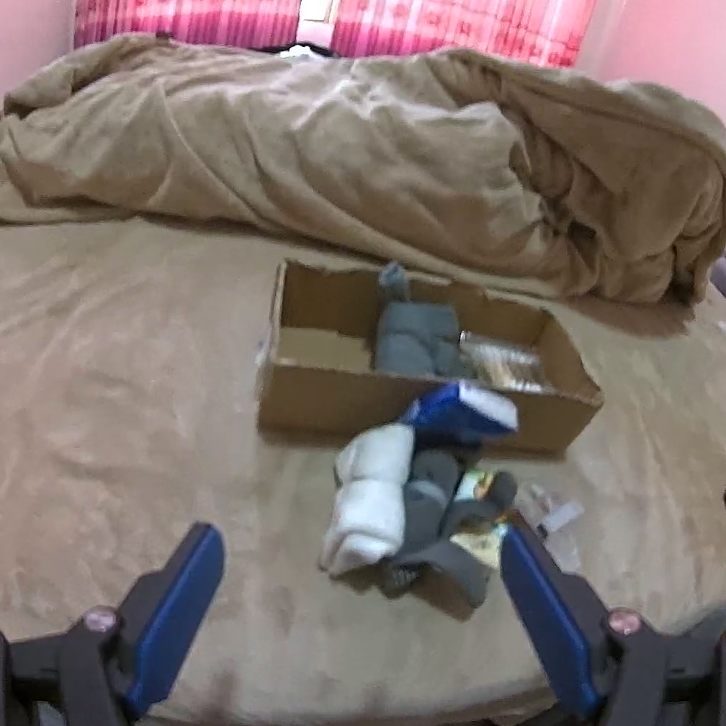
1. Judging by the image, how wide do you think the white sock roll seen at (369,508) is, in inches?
about 1.6 in
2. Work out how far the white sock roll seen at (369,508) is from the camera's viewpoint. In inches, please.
about 9.6 in
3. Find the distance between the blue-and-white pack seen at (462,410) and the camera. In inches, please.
about 10.1 in
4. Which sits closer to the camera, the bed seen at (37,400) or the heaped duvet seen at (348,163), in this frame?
the bed
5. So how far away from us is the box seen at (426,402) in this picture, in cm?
about 27.5 cm
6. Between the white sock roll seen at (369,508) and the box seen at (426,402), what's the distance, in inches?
about 3.0 in
